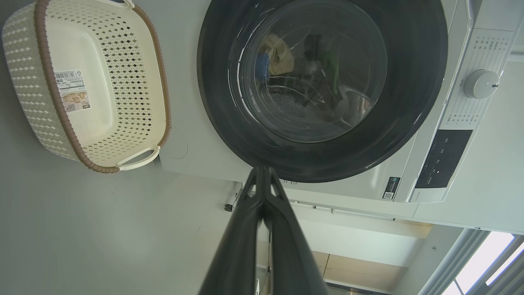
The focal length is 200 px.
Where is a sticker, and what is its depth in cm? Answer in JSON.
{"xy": [70, 78], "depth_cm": 37.7}
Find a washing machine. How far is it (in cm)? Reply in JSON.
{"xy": [333, 90], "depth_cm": 44.7}
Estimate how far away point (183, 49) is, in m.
0.450
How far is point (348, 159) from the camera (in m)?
0.446
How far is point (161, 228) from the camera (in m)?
0.719
